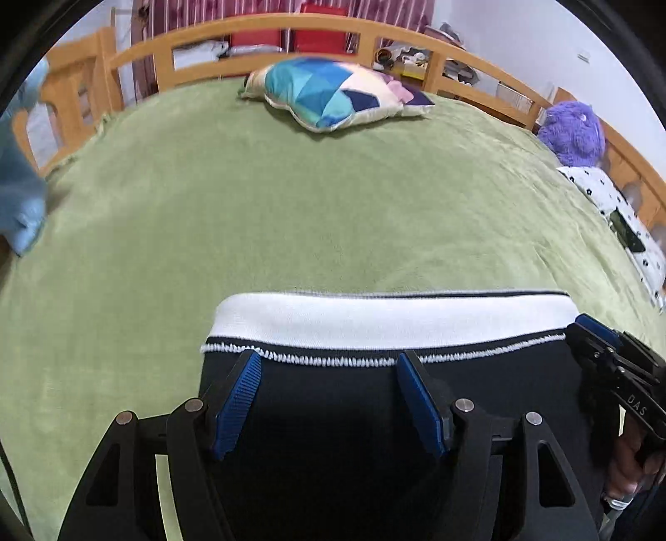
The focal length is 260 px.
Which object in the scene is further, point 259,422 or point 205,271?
point 205,271

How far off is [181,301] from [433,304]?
0.170 m

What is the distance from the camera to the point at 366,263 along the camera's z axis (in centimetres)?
20.5

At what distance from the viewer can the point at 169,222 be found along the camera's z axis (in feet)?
0.704

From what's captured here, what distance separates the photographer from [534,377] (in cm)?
11.0

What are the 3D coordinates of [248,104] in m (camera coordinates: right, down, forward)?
(-0.176, -0.407, 0.435)

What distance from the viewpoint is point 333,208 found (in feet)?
0.793

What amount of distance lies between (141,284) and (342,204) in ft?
0.668

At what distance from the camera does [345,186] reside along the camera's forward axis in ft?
0.873

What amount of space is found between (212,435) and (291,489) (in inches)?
2.04

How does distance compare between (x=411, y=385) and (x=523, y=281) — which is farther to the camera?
(x=523, y=281)

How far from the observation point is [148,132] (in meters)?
0.364

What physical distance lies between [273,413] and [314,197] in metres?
0.210

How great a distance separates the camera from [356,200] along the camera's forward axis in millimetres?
254

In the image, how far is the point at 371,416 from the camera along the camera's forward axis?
0.103m

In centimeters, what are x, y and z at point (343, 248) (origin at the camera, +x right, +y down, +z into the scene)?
(1.2, -3.4, 21.2)

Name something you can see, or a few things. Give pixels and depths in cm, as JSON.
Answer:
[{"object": "black pants", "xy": [354, 416], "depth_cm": 10.3}, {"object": "white waistband", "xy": [387, 321], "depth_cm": 12.0}, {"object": "green bed", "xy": [291, 200], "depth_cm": 24.4}]

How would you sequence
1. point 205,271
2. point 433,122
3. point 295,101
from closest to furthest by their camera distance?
point 205,271
point 295,101
point 433,122
